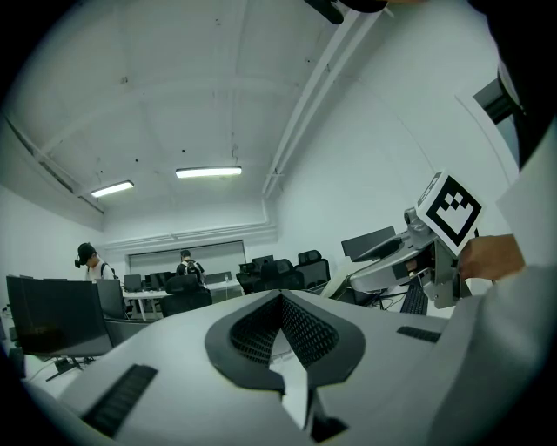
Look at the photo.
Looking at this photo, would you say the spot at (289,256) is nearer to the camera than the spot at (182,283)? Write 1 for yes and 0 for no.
0
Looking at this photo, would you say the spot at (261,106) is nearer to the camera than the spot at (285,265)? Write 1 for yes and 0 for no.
0
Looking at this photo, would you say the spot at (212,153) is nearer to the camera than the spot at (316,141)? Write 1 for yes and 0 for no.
0
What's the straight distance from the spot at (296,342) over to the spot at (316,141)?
7.7 feet.
